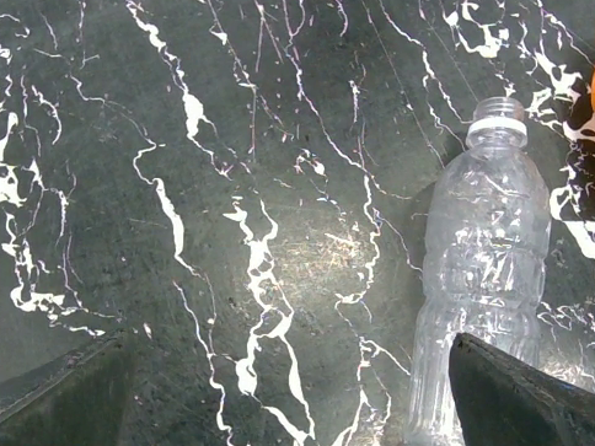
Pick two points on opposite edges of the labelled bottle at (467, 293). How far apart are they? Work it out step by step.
Real size ≈ 5.7 cm
Edges: (424, 289), (539, 302)
Size in pixels = √((539 − 424)² + (302 − 289)²) = 116 px
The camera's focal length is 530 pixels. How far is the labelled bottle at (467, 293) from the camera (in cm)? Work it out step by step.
Depth = focal length × real size / size in pixels = 530 × 5.7 / 116 = 26.0 cm
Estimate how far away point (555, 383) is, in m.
0.105
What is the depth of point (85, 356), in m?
0.121
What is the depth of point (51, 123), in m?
0.324
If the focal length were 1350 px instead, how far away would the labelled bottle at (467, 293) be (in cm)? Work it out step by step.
Depth = focal length × real size / size in pixels = 1350 × 5.7 / 116 = 66.3 cm
